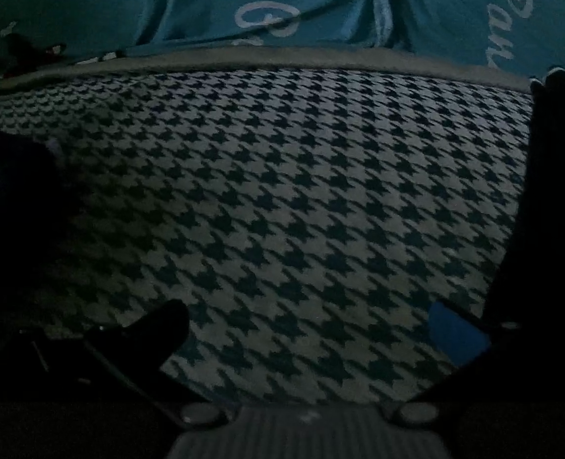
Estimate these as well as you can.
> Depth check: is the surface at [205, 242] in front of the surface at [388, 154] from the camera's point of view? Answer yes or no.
yes
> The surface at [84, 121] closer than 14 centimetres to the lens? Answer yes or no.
no
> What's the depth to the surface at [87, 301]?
The surface at [87, 301] lies at roughly 19.5 centimetres from the camera.
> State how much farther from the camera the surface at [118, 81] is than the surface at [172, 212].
Seen from the camera, the surface at [118, 81] lies further off than the surface at [172, 212] by about 13.5 centimetres.
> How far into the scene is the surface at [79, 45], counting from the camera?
The surface at [79, 45] is at a depth of 40.2 centimetres.
